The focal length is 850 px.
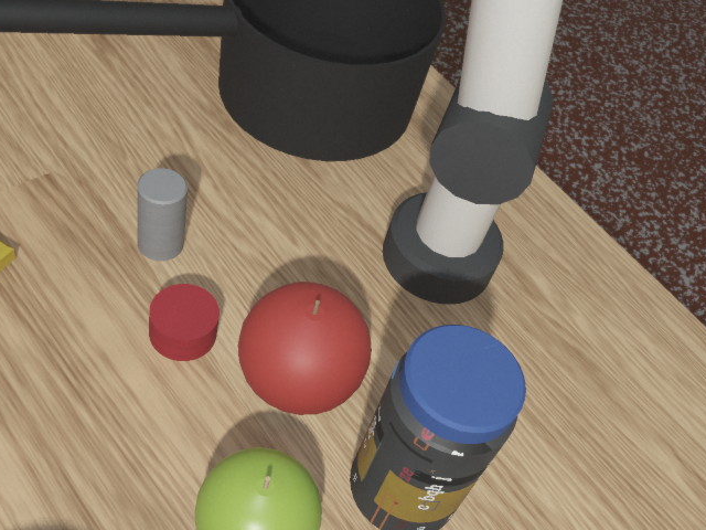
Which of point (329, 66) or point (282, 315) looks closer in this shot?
point (282, 315)

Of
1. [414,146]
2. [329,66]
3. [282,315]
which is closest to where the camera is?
[282,315]

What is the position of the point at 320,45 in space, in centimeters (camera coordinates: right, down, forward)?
(-2.9, -19.3, 75.2)

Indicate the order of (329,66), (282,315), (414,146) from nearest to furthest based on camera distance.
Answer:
1. (282,315)
2. (329,66)
3. (414,146)

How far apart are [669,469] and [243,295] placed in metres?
0.299

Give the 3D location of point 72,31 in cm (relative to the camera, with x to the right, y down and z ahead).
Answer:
(-18.3, -15.2, 55.2)

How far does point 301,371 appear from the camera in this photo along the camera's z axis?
0.474 m

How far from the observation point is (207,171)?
2.091 ft

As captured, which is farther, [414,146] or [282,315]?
[414,146]

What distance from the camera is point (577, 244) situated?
0.666 meters

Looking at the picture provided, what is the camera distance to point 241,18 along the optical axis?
60.6 centimetres

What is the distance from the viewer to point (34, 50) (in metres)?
0.683

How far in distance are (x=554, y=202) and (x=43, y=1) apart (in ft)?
1.333

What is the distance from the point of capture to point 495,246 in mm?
598

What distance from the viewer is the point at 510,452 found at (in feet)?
1.767

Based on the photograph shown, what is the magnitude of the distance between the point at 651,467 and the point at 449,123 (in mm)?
257

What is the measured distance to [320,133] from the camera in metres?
0.644

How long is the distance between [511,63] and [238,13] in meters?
0.232

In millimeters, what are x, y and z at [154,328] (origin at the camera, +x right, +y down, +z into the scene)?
(-120, 39, 516)

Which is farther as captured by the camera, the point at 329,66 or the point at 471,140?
the point at 329,66

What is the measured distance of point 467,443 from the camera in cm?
40.0

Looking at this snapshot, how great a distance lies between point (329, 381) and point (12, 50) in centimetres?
40.4

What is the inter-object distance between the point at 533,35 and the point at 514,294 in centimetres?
22.2
